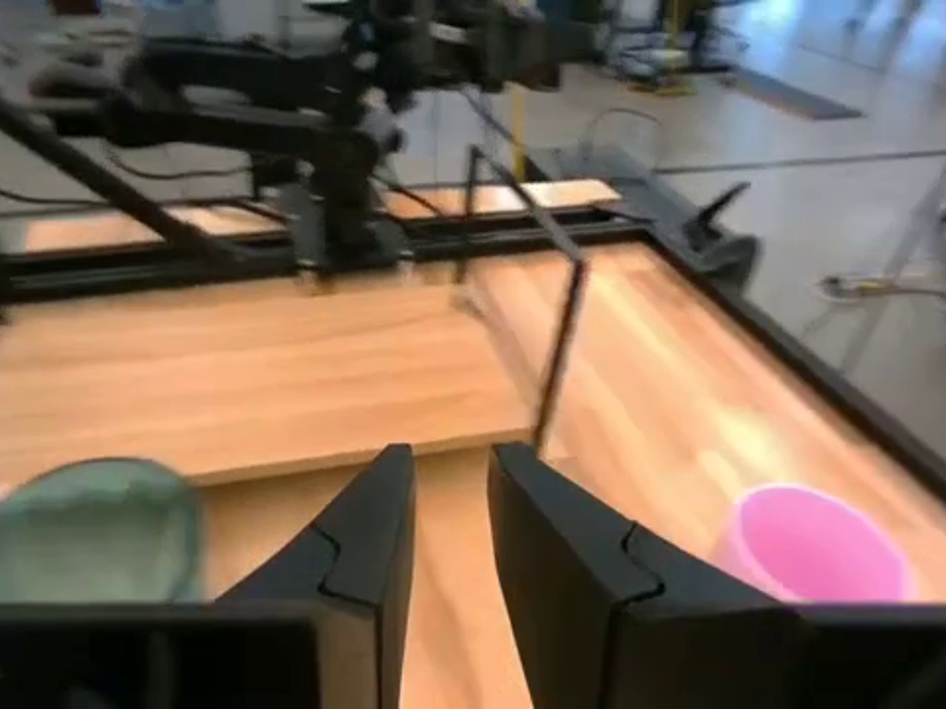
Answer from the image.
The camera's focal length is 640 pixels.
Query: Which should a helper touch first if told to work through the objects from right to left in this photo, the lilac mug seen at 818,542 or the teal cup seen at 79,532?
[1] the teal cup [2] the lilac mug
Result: 2
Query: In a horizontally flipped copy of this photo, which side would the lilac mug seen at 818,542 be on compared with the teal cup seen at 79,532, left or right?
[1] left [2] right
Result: 1
